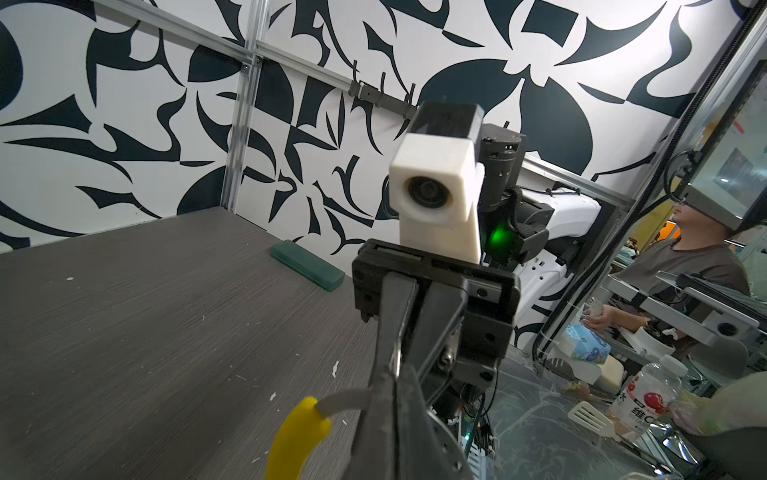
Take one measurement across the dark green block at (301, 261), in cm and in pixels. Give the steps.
Physical size ≈ 20.1 cm
Opposite edges: (274, 245), (340, 284)
Apparent size = √((340 - 274)² + (284 - 245)²) = 77 px
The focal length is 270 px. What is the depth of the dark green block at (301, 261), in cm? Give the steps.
Depth = focal length · physical size / apparent size = 270 · 20.1 / 77 = 70.5 cm
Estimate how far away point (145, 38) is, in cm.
52.5
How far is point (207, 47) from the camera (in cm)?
63.8
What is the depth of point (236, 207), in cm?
88.5
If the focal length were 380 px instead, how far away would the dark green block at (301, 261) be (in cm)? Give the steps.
Depth = focal length · physical size / apparent size = 380 · 20.1 / 77 = 99.2 cm
